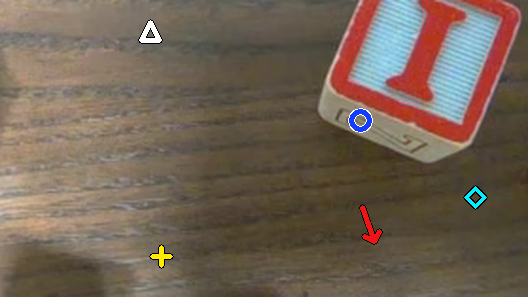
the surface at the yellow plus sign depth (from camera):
143 mm
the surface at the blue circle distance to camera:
129 mm
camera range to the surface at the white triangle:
150 mm
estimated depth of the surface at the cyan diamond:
142 mm
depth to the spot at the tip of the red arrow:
142 mm
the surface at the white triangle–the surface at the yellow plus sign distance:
54 mm
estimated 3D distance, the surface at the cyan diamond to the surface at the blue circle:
37 mm
